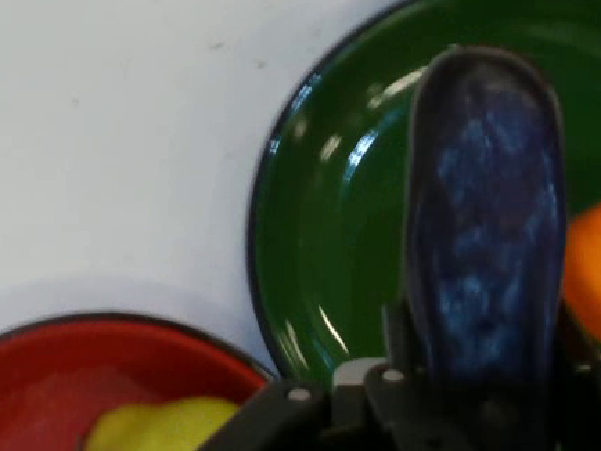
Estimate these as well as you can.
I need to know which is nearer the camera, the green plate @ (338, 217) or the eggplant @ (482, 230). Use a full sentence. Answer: Measured from the camera, the closer of the green plate @ (338, 217) and the eggplant @ (482, 230) is the eggplant.
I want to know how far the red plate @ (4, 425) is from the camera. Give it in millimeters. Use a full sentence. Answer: Along the camera's viewing axis, the red plate @ (4, 425) is 390 mm out.
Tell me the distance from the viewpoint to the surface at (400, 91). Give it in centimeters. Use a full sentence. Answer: Relative to the camera, the surface at (400, 91) sits at a depth of 37.3 cm.
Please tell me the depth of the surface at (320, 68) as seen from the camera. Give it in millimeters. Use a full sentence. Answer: The z-distance from the camera to the surface at (320, 68) is 361 mm.
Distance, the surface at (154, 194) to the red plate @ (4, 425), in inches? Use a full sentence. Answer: The surface at (154, 194) and the red plate @ (4, 425) are 4.9 in apart.
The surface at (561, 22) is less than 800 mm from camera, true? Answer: yes
